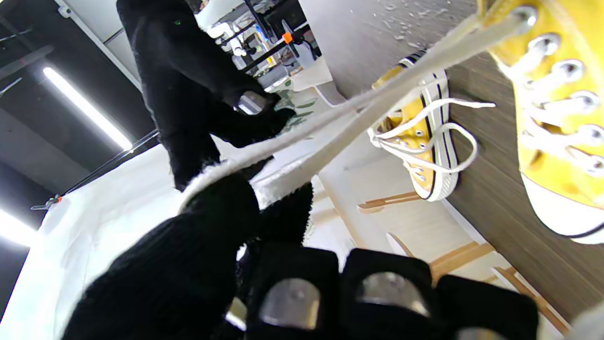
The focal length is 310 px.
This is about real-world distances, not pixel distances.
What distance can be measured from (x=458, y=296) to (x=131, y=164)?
105.4cm

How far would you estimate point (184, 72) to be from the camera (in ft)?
0.649

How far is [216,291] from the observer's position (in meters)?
0.083

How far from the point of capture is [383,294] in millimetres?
84

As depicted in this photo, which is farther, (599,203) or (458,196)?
(458,196)

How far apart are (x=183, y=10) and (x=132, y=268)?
0.180m

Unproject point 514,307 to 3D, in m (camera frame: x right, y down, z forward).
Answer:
(0.060, 0.039, 0.086)

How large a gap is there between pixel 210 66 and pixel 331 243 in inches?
15.06

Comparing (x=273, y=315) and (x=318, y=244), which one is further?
(x=318, y=244)

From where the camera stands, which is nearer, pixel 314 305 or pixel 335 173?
pixel 314 305

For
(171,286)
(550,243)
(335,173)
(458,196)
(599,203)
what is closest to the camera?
(171,286)

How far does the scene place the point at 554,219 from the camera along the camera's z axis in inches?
7.80

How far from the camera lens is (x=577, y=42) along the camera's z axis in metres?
0.139

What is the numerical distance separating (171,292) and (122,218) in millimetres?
823

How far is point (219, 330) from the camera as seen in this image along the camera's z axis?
0.264 feet

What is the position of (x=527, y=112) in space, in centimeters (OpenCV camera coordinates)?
(12.0, -3.0, 17.3)

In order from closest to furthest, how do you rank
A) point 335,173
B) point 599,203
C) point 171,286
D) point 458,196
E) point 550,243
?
point 171,286, point 599,203, point 550,243, point 458,196, point 335,173

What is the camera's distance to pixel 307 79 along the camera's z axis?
994 mm

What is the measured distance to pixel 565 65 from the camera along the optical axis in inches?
5.78

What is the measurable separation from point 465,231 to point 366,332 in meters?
0.432

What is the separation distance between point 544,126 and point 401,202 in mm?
370

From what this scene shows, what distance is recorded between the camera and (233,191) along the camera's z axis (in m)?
0.111

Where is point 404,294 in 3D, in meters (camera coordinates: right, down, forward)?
(0.028, 0.034, 0.083)
